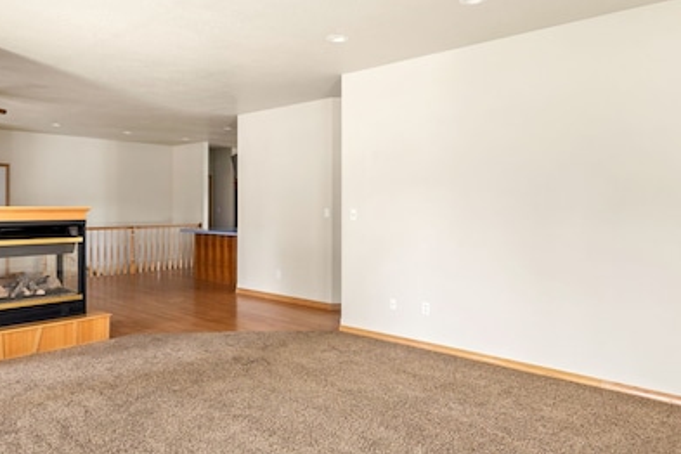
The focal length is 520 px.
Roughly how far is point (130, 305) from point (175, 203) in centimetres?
476

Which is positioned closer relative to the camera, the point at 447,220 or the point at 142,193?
the point at 447,220

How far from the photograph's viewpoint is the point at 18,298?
4.56m

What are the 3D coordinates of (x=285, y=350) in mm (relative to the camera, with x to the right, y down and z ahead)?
(-480, 1070, 4568)

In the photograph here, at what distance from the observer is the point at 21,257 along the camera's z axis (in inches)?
180

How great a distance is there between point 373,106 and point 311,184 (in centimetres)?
181

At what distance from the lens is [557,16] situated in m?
3.57

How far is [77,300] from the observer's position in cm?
493

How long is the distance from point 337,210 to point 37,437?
13.4 feet

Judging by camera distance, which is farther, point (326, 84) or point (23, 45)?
point (326, 84)

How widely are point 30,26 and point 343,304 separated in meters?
3.59

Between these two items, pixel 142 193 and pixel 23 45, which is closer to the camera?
pixel 23 45

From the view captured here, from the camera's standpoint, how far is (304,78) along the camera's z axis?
17.6 ft

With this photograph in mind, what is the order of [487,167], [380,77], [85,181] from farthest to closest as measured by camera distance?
[85,181] > [380,77] > [487,167]

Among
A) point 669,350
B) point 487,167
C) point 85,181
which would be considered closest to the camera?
point 669,350

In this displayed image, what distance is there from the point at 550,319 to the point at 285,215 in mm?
3906

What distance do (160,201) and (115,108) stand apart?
4.23 meters

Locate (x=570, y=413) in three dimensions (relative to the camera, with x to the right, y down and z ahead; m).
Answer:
(1.41, 1.13, 3.19)

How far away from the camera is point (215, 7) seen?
11.2 feet

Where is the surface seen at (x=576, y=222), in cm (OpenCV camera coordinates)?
(172, -4, 373)

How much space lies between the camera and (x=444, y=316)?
14.9 feet

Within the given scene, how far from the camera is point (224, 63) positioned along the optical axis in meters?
4.76

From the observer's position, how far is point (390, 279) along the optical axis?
4942 mm
